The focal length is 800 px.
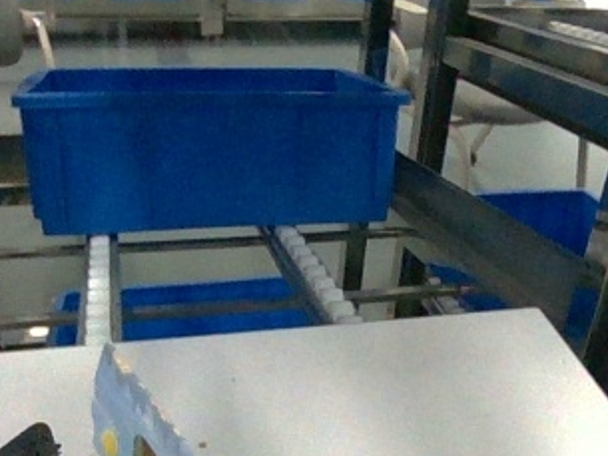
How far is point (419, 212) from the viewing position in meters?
1.110

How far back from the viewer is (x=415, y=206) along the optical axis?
1.117 meters

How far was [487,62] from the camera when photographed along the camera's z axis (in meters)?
1.100

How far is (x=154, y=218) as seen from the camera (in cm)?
98.3

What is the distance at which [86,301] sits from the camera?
0.812m

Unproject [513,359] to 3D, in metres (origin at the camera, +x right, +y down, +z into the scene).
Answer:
(0.158, 0.099, 0.590)

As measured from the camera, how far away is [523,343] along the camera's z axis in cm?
60.9

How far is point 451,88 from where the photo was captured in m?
1.214

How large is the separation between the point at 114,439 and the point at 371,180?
74.0 cm

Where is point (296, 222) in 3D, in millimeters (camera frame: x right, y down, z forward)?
(-9, -7, 1021)

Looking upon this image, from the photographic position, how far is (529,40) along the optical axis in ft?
3.450

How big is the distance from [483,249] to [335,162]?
211 mm

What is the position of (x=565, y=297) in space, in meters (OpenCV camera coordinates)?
(0.260, 0.070, 0.784)

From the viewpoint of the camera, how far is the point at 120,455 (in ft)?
1.006
